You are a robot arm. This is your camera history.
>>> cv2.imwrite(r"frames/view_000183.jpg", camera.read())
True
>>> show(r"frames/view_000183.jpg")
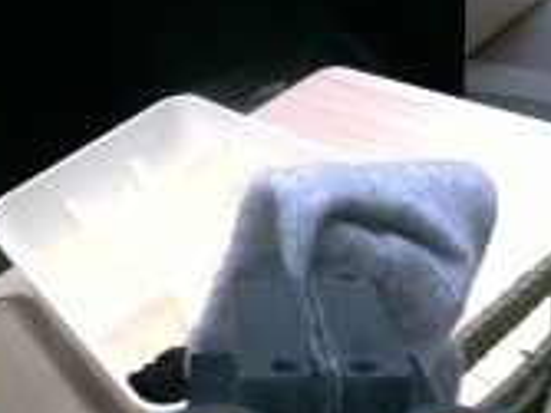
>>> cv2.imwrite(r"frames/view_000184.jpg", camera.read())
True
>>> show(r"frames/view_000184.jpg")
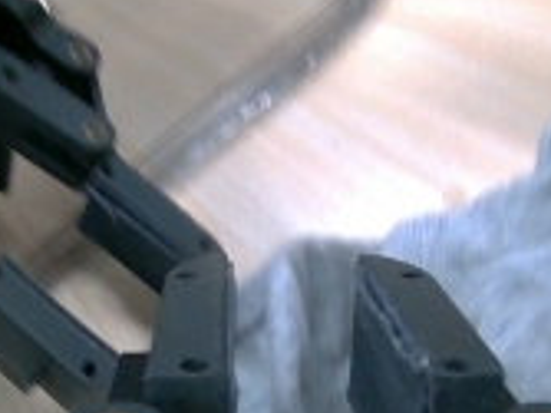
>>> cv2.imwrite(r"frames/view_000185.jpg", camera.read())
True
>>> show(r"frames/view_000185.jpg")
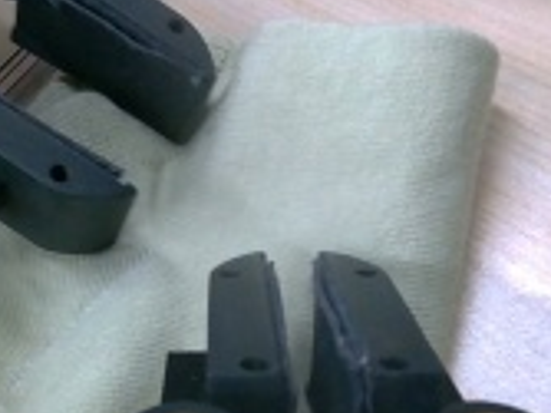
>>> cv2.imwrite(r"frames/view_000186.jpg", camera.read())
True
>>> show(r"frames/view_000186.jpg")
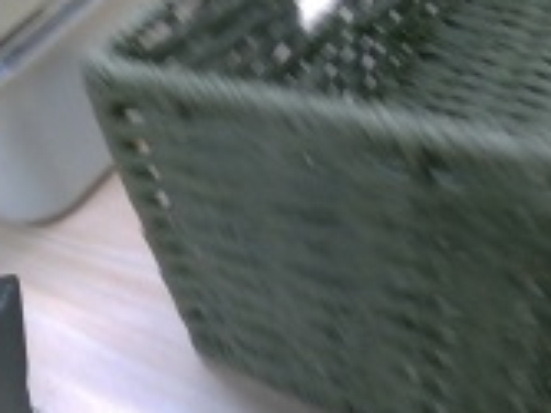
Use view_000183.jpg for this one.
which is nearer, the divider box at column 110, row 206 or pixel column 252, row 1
the divider box at column 110, row 206
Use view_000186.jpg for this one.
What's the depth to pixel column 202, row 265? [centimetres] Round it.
21 cm
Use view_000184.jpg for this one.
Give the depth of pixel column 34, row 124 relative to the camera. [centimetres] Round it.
16 cm
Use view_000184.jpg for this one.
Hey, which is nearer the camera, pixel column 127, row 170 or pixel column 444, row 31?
pixel column 127, row 170
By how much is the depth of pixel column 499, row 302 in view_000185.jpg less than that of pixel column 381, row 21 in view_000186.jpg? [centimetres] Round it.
19 cm
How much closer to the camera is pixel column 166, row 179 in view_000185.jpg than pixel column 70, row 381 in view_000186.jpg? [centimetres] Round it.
12 cm
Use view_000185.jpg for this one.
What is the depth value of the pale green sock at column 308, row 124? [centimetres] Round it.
11 cm
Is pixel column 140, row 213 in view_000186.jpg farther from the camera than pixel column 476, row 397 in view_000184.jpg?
yes
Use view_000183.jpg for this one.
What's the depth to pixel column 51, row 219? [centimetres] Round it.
56 cm
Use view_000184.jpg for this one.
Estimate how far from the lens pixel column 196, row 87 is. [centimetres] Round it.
25 cm
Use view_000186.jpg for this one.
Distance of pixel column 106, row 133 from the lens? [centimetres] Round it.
19 cm
